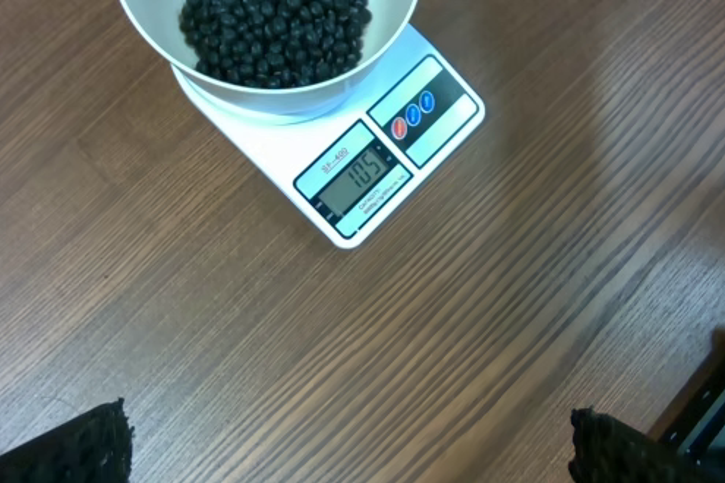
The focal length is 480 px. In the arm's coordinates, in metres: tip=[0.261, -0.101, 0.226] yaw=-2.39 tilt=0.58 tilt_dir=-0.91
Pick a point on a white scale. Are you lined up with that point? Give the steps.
White scale: at (349, 161)
Going straight down, the gripper lands at: (339, 353)
Gap right in the image ≈ 0.004 m
Gap up in the image ≈ 0.132 m
Image right, in the arm's axes = (cos(yaw), sin(yaw)) = (cos(-2.39), sin(-2.39)) = (-0.731, -0.683)
Image up, in the arm's axes = (-sin(yaw), cos(yaw)) = (0.683, -0.731)
Move = gap right × image right + gap up × image up = 0.004 × (-0.731, -0.683) + 0.132 × (0.683, -0.731) = (0.087, -0.099) m
New position = tip + move = (0.261, -0.101) + (0.087, -0.099) = (0.348, -0.200) m
Distance to move = √(0.087² + (-0.099)²) = 0.132 m
Lined up (within 0.02 m)? 0.132 ≥ 0.02, so no
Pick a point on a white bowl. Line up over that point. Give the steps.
White bowl: at (264, 101)
Going straight down, the gripper lands at: (339, 353)
Gap right in the image ≈ -0.045 m
Gap up in the image ≈ 0.142 m
Image right, in the arm's axes = (cos(yaw), sin(yaw)) = (cos(-2.39), sin(-2.39)) = (-0.731, -0.683)
Image up, in the arm's axes = (-sin(yaw), cos(yaw)) = (0.683, -0.731)
Move = gap right × image right + gap up × image up = -0.045 × (-0.731, -0.683) + 0.142 × (0.683, -0.731) = (0.130, -0.073) m
New position = tip + move = (0.261, -0.101) + (0.130, -0.073) = (0.391, -0.174) m
Distance to move = √(0.130² + (-0.073)²) = 0.149 m
Lined up before moving (within 0.02 m)? 0.149 ≥ 0.02, so no
